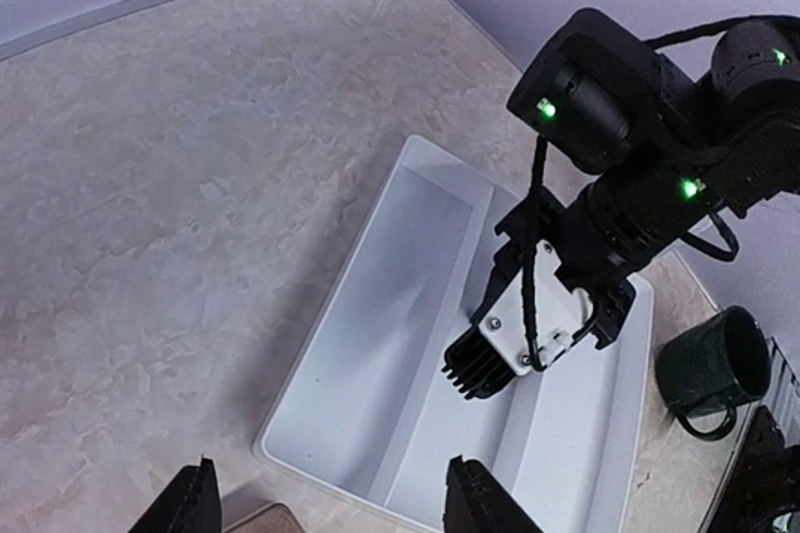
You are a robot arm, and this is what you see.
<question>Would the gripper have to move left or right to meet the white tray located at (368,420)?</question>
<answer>right</answer>
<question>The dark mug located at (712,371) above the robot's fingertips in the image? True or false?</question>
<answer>True.</answer>
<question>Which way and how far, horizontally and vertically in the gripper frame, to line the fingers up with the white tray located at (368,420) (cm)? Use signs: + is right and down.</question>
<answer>[2.7, 16.4]</answer>
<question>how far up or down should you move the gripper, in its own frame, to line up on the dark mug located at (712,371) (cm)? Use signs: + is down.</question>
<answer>17.5</answer>
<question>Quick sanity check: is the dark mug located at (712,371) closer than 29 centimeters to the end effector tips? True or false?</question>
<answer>False.</answer>
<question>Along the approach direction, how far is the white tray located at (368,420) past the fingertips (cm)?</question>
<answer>17.1</answer>
